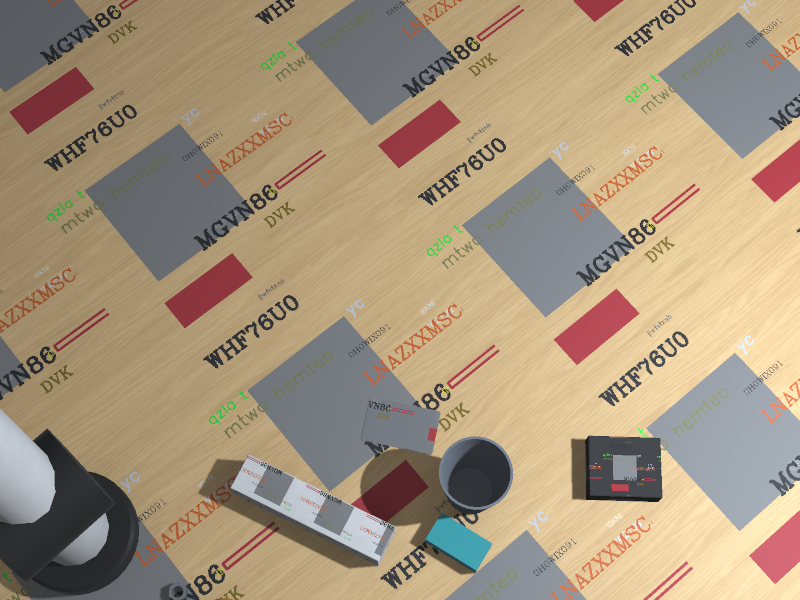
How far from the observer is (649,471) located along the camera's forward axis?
59.09 inches

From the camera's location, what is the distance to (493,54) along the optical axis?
171.2 centimetres

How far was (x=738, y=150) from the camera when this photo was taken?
5.476 ft

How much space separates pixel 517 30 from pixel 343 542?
0.719 meters

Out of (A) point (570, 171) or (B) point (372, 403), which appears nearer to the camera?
(B) point (372, 403)

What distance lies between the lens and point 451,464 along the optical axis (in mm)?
1479

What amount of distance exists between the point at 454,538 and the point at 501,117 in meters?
0.552

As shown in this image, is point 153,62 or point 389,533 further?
point 153,62

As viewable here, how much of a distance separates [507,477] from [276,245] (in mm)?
421

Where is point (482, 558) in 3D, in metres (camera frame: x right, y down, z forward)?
(0.094, 0.293, 1.471)

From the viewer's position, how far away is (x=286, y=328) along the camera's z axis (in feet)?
5.192

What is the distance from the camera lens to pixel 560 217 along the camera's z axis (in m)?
1.635

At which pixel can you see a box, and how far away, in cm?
(313, 509), 147.0 cm

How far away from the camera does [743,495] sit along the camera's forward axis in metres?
1.521

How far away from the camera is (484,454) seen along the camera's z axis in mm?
1475

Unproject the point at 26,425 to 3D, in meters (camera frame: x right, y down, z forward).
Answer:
(-0.443, 0.149, 1.539)

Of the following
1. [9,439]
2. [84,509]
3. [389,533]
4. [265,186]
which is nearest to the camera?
[9,439]

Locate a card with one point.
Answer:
(401,425)

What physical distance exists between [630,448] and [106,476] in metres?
0.614
